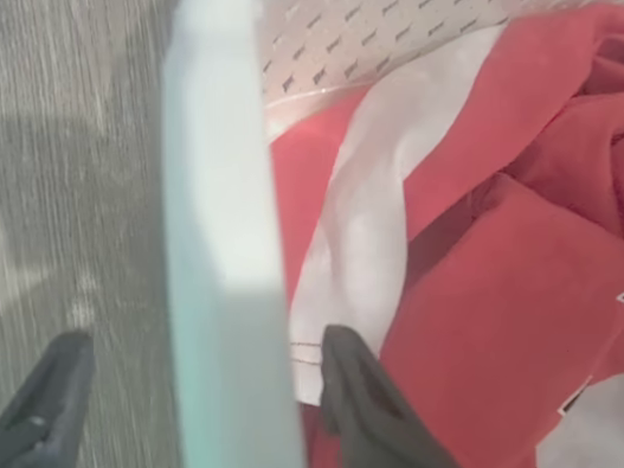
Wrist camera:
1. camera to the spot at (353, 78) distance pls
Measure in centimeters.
Maybe 20.2 centimeters.
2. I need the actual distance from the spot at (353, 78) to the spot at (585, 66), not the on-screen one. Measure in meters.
Roughly 0.075 meters in a straight line.
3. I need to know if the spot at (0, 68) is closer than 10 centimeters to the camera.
Nope.
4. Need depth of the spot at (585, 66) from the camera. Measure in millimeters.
Maybe 206 millimeters.
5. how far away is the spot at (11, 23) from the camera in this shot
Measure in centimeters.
It's about 19.9 centimeters away.
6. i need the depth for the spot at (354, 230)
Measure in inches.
The spot at (354, 230) sits about 7.1 inches away.
